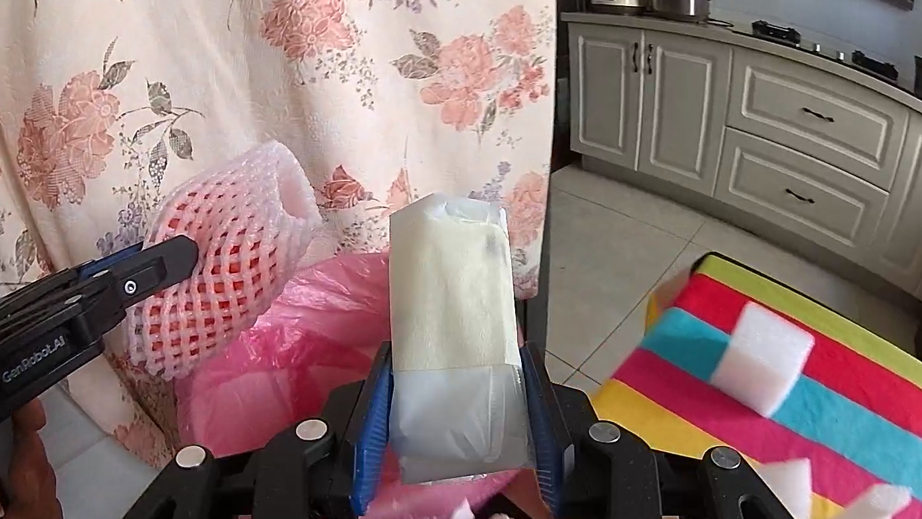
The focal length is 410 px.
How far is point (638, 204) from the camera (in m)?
1.67
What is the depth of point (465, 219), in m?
0.12
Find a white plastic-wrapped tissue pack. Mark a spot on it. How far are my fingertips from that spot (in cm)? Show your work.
Where the fingertips would meet: at (459, 367), depth ≈ 12.9 cm
White plastic-wrapped tissue pack: at (452, 301), depth ≈ 11.2 cm
Forward = object depth − fingertip depth = 11.2 − 12.9 = -1.7 cm
Right of the fingertips ≈ -0.2 cm
Down from the fingertips ≈ -2.4 cm
Total distance = √(forward² + right² + down²) = √((-1.7)² + (-0.2)² + (-2.4)²) = 2.9 cm
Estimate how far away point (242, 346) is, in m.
0.30
